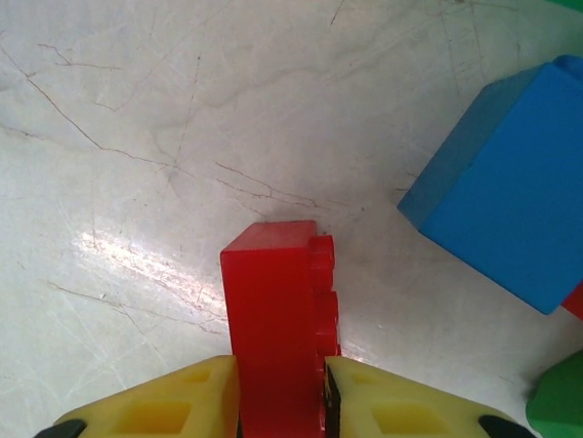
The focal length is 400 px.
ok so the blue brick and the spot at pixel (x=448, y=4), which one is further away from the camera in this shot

spot at pixel (x=448, y=4)

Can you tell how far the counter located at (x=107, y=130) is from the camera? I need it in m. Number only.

0.118

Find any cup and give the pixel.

No cup in view.

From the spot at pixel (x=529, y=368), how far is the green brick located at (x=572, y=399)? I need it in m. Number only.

0.014

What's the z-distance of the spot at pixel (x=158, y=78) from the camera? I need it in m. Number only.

0.113

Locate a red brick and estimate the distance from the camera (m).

(x=278, y=326), 0.086 meters

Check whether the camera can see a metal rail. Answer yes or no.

No.

